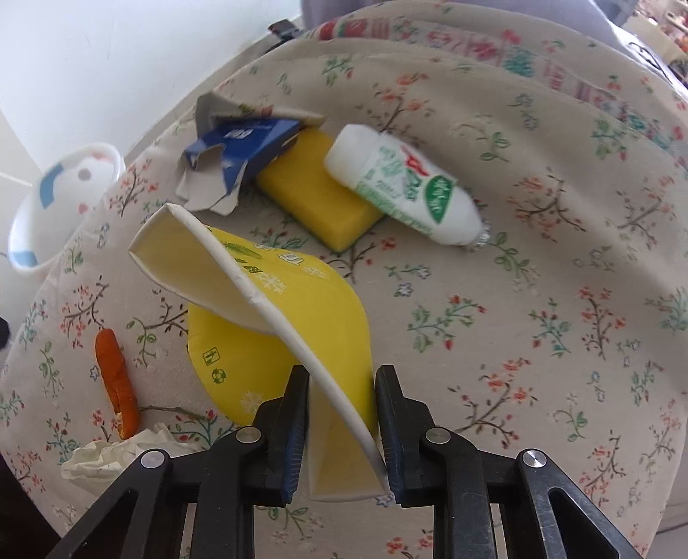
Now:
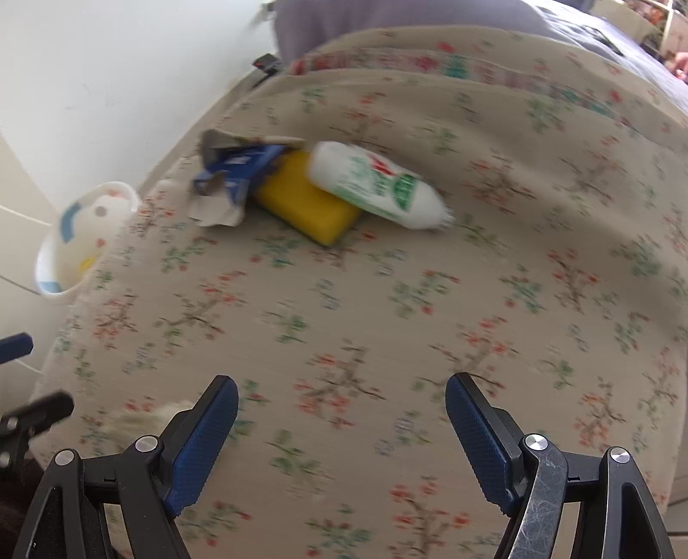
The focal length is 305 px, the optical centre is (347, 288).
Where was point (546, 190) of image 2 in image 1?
[597, 224]
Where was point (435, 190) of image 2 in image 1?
[472, 200]
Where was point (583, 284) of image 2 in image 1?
[609, 326]
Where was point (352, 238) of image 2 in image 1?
[368, 245]
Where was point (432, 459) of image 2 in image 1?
hidden
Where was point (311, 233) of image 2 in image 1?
[320, 235]
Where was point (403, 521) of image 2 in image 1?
out of view
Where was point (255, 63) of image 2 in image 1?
[271, 28]
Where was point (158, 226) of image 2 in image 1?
[139, 202]
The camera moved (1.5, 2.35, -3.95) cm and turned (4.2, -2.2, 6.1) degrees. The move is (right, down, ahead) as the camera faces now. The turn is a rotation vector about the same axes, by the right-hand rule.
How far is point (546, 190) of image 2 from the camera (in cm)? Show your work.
Match in image 1: (597, 224)
Lens distortion: too large to triangulate
Depth by eye ~ 17.9 cm
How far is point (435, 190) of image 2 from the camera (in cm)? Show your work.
Match in image 1: (472, 200)
Lens distortion: too large to triangulate
Depth by eye ~ 22.6 cm
